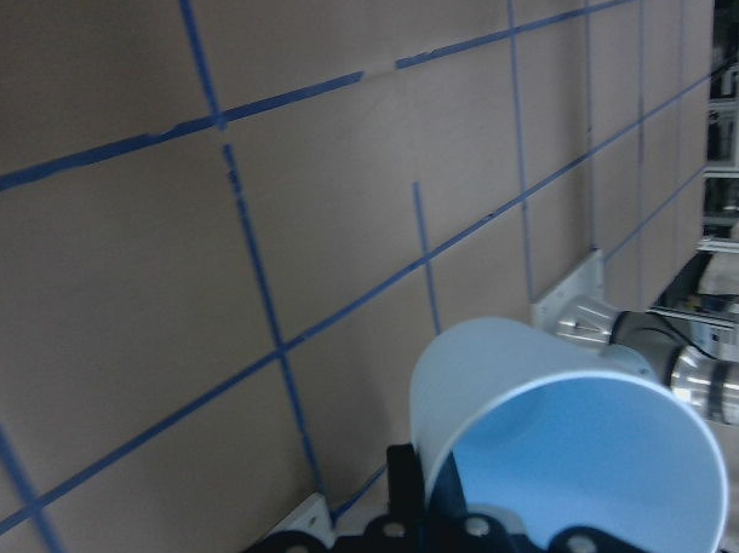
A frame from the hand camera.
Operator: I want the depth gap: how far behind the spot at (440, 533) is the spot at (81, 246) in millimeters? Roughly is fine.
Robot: 318
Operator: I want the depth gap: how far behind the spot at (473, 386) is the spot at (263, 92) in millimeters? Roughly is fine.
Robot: 386
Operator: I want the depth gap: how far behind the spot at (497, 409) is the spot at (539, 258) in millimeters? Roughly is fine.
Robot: 740
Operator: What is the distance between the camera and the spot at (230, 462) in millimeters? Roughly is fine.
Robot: 563
